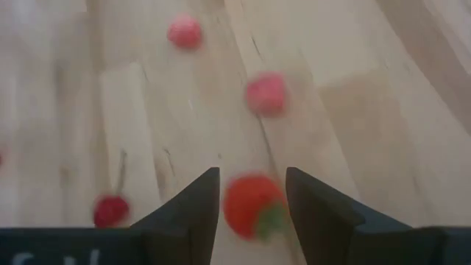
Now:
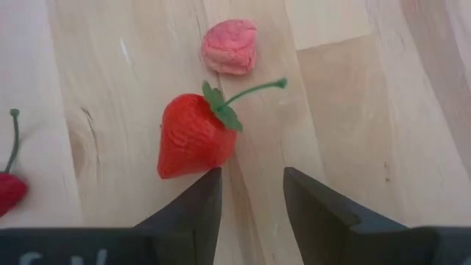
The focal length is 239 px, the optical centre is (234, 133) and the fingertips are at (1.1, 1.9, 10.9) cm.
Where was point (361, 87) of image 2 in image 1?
[377, 109]
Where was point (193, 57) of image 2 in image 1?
[239, 105]
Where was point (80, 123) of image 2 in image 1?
[162, 159]
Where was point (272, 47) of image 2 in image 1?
[298, 89]
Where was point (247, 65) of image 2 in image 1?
[279, 105]
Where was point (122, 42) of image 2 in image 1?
[190, 101]
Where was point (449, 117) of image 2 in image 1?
[467, 124]
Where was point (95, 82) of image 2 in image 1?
[172, 130]
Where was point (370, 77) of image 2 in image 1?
[383, 100]
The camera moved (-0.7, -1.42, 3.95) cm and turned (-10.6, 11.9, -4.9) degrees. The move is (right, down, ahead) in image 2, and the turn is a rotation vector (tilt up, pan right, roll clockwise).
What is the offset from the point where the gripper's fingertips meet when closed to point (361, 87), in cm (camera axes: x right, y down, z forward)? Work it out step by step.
Same point in image 1: (377, 109)
Lens distortion: small
Corrected for the turn = (377, 109) rotated by (10.6, -11.9, 4.9) degrees = (323, 77)
Shift in x = 323 − 361 = -38 px
Pixels from centre = 323 − 234 = 89 px
Depth = (focal length × move right − pixels from centre × move ahead) ÷ shift = (239 × (-0.7) − 89 × 3.95) ÷ (-38) = (-167.3 − 351.55) ÷ (-38) = -518.85 ÷ (-38) = 13.7 cm
Right of the camera = (x − centre x) × depth ÷ focal length = (361 − 234) × 13.7 ÷ 239 = 7.3 cm
Down from the camera = (y − centre y) × depth ÷ focal length = (87 − 133) × 13.7 ÷ 239 = -2.6 cm
From the fingertips = (right, down, depth) − fingertips = (7.3, -2.6, 13.7) − (1.1, 1.9, 10.9) = (6.2, -4.5, 2.8) cm
Would the fingertips close on that exact spot? no
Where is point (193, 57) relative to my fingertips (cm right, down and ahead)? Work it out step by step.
Same point in image 1: (239, 105)
Lens distortion: small
Corrected for the turn = (239, 105) rotated by (10.6, -11.9, 4.9) degrees = (192, 56)
Shift in x = 192 − 193 = -1 px, too small to triangulate
Depth by eye ≈ 13.8 cm
Right of the camera = (x − centre x) × depth ÷ focal length = (193 − 234) × 13.8 ÷ 239 = -2.4 cm
Down from the camera = (y − centre y) × depth ÷ focal length = (57 − 133) × 13.8 ÷ 239 = -4.4 cm
From the fingertips = (right, down, depth) − fingertips = (-2.4, -4.4, 13.8) − (1.1, 1.9, 10.9) = (-3.5, -6.3, 2.9) cm
Would the fingertips close on that exact spot? no
